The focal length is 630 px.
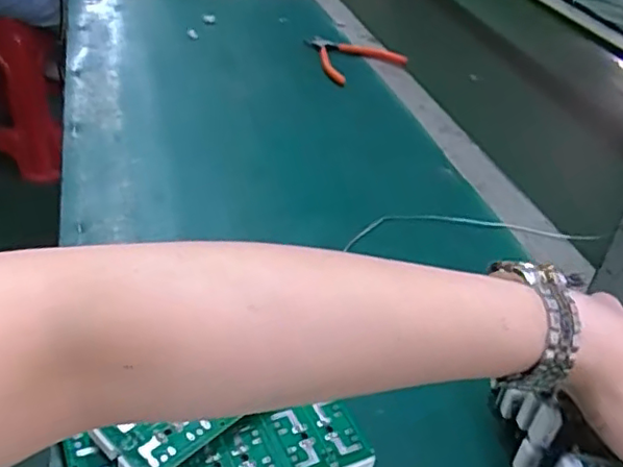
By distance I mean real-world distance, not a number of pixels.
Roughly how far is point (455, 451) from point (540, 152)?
39.00 inches

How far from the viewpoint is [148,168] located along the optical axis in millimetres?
630

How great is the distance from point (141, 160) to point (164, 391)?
434mm

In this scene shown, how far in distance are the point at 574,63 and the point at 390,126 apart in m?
0.660

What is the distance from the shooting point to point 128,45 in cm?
82.8

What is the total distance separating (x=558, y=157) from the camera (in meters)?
1.238

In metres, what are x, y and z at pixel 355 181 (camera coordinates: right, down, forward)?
(0.044, -0.052, 0.628)

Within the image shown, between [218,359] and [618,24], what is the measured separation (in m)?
1.137

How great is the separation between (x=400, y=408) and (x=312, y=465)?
76 millimetres

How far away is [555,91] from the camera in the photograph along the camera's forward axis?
1202 mm

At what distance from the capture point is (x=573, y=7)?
1.150 metres

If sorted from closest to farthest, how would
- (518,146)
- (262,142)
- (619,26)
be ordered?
(262,142) → (619,26) → (518,146)

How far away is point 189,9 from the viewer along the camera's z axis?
98.5 centimetres

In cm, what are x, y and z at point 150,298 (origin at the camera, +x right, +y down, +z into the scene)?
(-5.4, 2.2, 21.2)

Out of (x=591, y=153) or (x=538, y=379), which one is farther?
(x=591, y=153)

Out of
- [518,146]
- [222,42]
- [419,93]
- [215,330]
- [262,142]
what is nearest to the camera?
[215,330]

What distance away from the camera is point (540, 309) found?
25.2 centimetres

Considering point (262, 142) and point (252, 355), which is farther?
point (262, 142)

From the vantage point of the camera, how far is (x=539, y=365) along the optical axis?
0.253 m

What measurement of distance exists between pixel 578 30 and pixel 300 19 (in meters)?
0.539

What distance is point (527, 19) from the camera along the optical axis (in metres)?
1.187

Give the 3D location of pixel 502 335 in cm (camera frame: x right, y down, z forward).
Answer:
(7.5, 4.0, 24.7)

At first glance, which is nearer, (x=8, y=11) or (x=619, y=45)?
(x=619, y=45)
